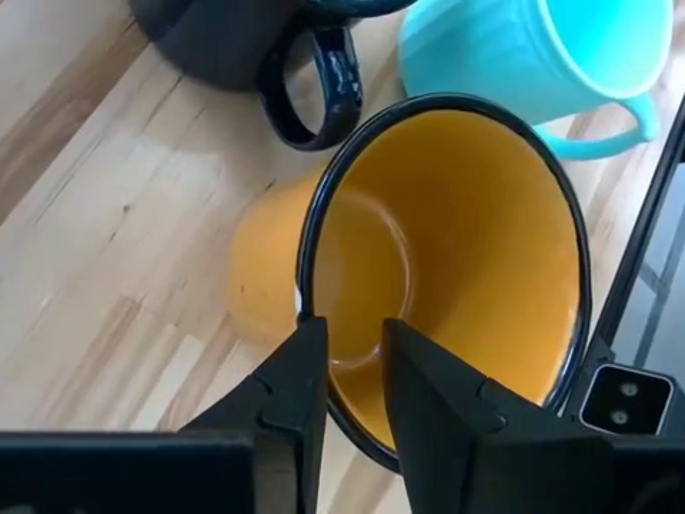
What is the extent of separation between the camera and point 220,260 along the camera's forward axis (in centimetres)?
20.3

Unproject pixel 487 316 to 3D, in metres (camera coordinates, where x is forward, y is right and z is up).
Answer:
(0.183, 0.056, -0.023)

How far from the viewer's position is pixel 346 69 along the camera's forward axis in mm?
155

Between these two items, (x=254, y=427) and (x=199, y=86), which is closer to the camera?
(x=254, y=427)

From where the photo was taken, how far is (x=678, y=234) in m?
2.167

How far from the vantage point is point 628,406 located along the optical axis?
0.289m

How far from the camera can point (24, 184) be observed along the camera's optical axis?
167 mm

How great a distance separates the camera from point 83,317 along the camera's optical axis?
17.6 centimetres

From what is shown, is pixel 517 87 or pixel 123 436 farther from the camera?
pixel 517 87

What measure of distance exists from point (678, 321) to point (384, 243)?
2472 mm

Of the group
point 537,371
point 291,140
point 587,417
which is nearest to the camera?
point 537,371

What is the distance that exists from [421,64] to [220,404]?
207mm

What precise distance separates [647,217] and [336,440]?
301 mm

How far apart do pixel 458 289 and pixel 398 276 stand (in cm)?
2.8

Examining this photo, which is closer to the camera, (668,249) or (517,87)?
(517,87)

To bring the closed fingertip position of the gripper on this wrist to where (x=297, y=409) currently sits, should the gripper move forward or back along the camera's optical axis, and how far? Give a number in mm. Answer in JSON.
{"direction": "back", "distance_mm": 46}

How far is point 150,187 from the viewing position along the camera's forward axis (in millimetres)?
189

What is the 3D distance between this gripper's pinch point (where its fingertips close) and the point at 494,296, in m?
0.091

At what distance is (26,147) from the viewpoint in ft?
0.548

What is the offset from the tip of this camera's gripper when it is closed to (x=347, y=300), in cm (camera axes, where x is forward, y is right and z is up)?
(9.4, -0.2, 0.1)

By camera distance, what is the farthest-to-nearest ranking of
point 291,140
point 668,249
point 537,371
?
1. point 668,249
2. point 291,140
3. point 537,371

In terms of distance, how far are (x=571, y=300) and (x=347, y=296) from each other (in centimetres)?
8.7

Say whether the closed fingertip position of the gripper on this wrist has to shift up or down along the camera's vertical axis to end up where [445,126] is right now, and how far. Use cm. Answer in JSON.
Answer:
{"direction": "up", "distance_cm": 6.2}

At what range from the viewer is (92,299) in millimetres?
178

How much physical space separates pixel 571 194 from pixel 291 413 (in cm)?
13.9

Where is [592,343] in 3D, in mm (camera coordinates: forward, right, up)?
(326, 172, -60)

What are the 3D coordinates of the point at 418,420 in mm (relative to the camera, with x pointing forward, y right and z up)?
(78, 13, -28)
